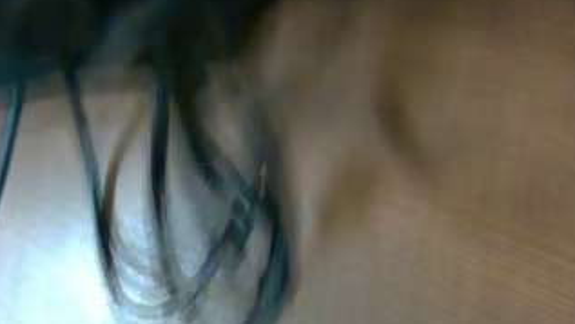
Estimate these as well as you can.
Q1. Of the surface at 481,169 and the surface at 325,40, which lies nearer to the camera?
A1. The surface at 481,169.

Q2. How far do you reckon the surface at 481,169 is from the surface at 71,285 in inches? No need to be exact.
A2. 8 inches.

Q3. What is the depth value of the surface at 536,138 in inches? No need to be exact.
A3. 7 inches.

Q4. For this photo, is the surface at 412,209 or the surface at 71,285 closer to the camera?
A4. The surface at 412,209.

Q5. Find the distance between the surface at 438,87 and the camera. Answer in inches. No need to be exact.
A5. 8 inches.

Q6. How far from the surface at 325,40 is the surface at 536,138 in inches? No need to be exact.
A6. 3 inches.

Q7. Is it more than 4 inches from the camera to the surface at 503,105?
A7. Yes.

